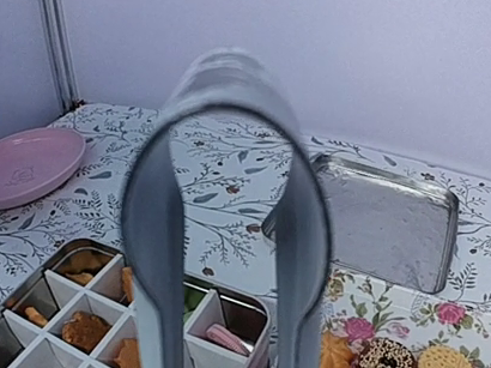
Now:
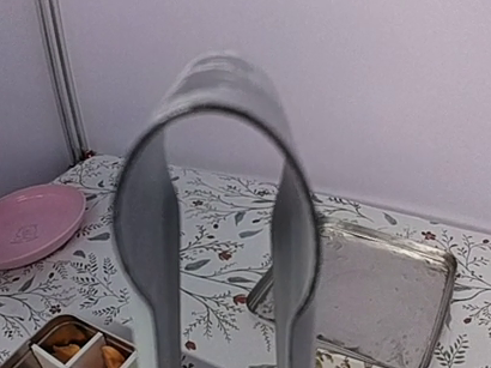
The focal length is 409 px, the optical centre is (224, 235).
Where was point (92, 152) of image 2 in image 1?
[83, 102]
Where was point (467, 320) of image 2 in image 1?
[473, 251]
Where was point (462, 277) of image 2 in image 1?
[464, 213]
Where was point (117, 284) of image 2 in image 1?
hidden
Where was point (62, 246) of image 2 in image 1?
[62, 185]
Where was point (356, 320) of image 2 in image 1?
[369, 247]
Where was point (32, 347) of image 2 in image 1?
[46, 272]
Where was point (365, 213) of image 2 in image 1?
[366, 155]
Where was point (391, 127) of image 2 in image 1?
[390, 73]
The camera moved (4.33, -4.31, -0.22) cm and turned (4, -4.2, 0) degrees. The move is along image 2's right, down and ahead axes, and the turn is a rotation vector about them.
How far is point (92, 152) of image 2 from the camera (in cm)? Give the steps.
Match in image 1: (83, 102)
Lens distortion: too large to triangulate
Depth ≈ 78.7 cm
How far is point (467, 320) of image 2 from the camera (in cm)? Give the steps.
Match in image 1: (473, 251)
Lens distortion: too large to triangulate
Depth ≈ 35.1 cm
